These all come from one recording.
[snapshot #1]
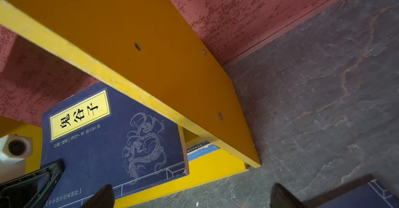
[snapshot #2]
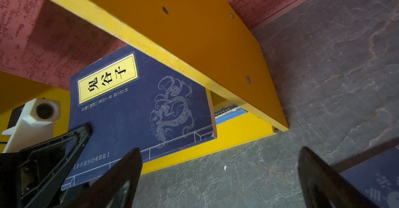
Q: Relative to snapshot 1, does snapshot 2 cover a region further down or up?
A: down
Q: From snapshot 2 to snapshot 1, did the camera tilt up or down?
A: up
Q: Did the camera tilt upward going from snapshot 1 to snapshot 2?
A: no
